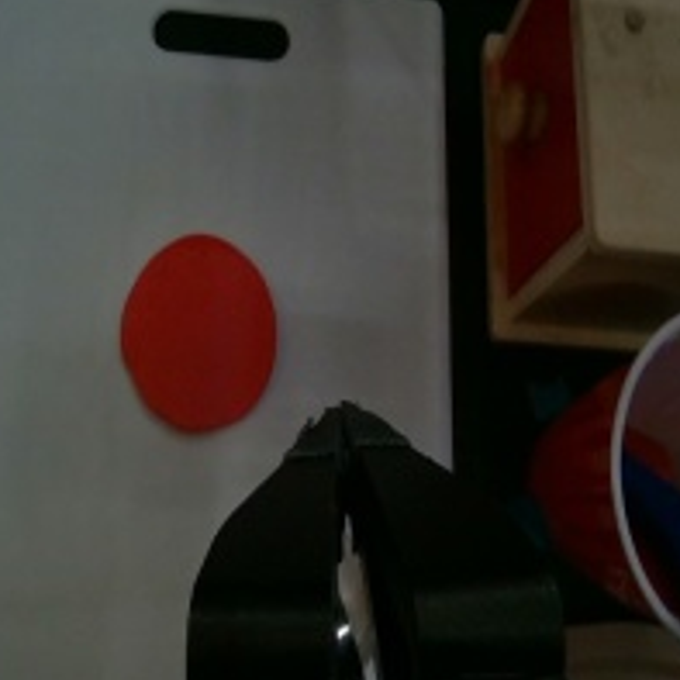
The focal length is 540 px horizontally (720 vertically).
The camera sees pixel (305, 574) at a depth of 2.9 inches.
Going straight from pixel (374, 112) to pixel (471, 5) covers 3.4 inches.
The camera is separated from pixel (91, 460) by 10.5 inches.
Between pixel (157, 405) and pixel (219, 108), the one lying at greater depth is pixel (219, 108).
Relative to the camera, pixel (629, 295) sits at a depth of 10.2 inches.
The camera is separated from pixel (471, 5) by 13.7 inches.
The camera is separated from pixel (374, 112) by 12.8 inches.
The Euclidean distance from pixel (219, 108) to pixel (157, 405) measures 5.3 inches.
